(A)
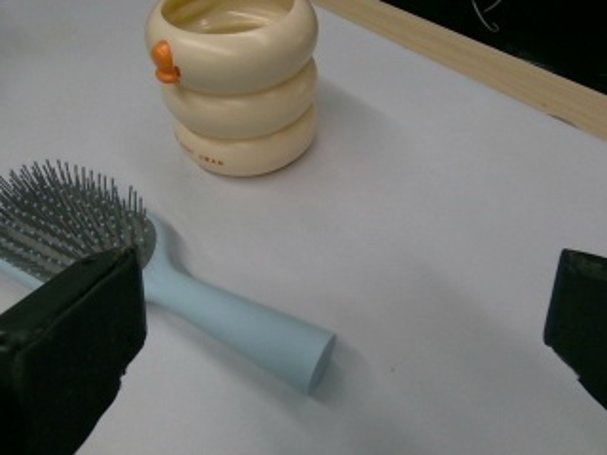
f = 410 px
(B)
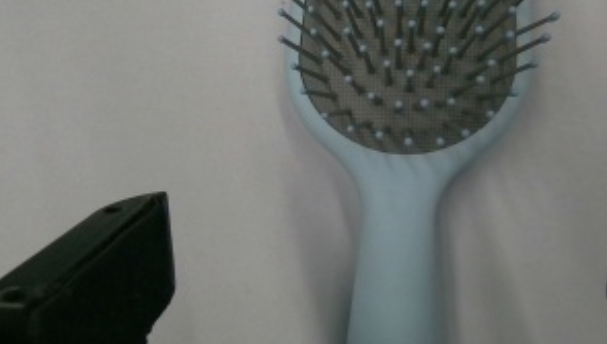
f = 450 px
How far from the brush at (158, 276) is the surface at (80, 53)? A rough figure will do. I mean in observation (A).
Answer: About 30 cm.
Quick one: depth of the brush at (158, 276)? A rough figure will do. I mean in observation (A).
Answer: About 22 cm.
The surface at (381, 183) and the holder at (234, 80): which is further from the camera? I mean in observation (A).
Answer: The surface at (381, 183).
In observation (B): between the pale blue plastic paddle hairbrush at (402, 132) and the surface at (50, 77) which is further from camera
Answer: The surface at (50, 77).
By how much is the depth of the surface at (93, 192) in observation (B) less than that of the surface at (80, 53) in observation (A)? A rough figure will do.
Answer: 25 cm.
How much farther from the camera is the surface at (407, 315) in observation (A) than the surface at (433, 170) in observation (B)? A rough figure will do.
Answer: 10 cm.
